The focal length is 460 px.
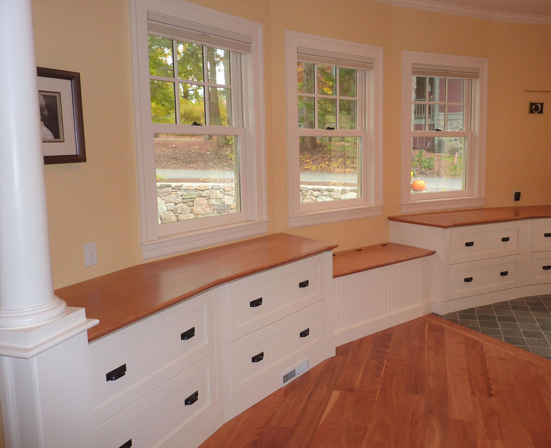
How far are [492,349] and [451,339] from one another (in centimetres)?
29

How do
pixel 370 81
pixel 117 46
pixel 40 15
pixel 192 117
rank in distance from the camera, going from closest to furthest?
1. pixel 40 15
2. pixel 117 46
3. pixel 192 117
4. pixel 370 81

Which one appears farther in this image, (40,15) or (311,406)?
(311,406)

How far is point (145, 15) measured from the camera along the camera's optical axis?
8.05ft

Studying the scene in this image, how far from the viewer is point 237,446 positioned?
7.21 ft

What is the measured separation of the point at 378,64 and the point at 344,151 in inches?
31.3

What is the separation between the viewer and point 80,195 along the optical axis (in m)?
2.20

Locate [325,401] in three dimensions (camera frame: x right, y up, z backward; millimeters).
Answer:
(278, -982, -2564)

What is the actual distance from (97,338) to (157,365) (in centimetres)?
39

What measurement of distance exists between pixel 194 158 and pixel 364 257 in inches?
61.4

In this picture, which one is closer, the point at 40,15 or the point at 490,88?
the point at 40,15

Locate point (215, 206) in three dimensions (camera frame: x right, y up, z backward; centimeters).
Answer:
(-40, 11, -306)

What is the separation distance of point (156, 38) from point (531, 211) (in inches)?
145

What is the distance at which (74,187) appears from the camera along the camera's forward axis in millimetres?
2170

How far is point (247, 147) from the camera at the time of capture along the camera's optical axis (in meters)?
3.19

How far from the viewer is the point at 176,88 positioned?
274 centimetres

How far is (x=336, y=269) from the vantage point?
129 inches

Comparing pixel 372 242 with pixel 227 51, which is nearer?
pixel 227 51

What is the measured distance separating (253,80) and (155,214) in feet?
3.83

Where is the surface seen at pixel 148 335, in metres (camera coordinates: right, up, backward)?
(-0.51, -0.45, -1.88)

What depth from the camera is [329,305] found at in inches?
120

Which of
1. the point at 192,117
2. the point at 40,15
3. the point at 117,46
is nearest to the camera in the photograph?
the point at 40,15

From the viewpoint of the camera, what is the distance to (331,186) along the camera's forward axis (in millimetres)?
3816
